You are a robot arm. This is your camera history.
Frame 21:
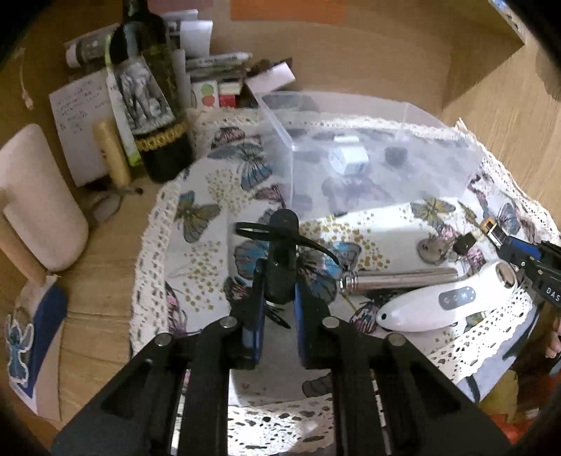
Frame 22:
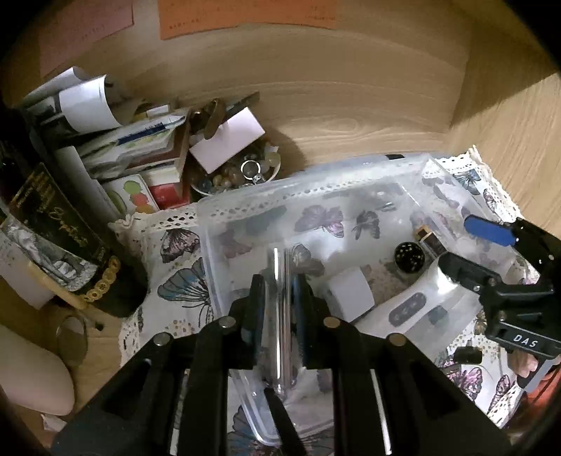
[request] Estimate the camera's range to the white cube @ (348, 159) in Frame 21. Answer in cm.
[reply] 14.4
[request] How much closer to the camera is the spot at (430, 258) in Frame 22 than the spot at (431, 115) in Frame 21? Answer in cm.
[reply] 3.5
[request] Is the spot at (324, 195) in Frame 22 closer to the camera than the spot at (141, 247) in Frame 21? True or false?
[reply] false
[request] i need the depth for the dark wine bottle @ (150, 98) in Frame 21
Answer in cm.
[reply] 16.4
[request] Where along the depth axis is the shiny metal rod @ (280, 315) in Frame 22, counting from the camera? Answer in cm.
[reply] 11.6
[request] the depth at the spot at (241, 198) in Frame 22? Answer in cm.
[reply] 16.4
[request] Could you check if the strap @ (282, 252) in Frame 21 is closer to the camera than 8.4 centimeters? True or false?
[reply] false
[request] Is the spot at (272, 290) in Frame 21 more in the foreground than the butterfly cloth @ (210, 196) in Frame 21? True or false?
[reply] true
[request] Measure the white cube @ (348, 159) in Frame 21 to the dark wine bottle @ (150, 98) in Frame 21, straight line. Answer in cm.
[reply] 20.2
